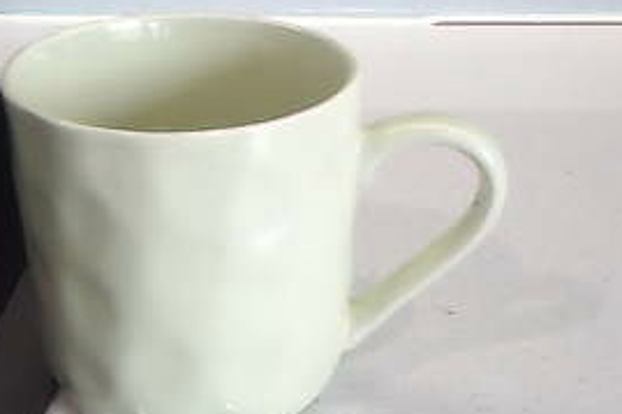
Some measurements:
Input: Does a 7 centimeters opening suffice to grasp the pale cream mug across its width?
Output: No.
